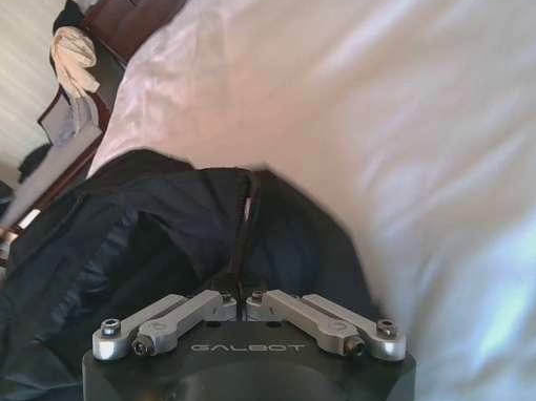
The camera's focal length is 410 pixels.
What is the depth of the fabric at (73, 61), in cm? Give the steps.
True span ≈ 48.4 cm
Edges: (67, 27), (81, 97)
Span in the image = √((81 - 67)² + (97 - 27)²) = 71 px
Depth = focal length × true span / span in the image = 410 × 48.4 / 71 = 279.5 cm
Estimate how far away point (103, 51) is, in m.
3.13
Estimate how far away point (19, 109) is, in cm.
393.0
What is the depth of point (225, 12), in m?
1.05
